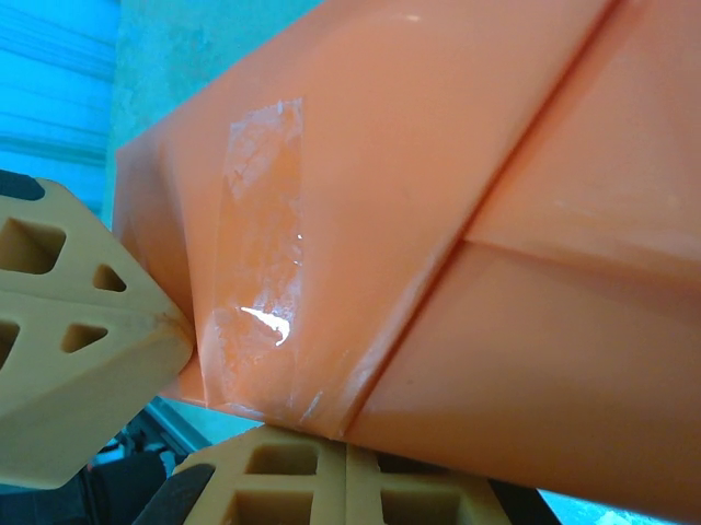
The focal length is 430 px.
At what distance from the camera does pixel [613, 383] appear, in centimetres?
roughly 4.5 cm

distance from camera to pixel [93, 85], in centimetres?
roughly 57.0 cm

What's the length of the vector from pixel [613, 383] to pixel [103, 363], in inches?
roughly 2.7 in

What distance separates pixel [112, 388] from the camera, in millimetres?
roughly 72 mm

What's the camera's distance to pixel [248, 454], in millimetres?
roughly 68 mm

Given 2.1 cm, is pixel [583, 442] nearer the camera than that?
no

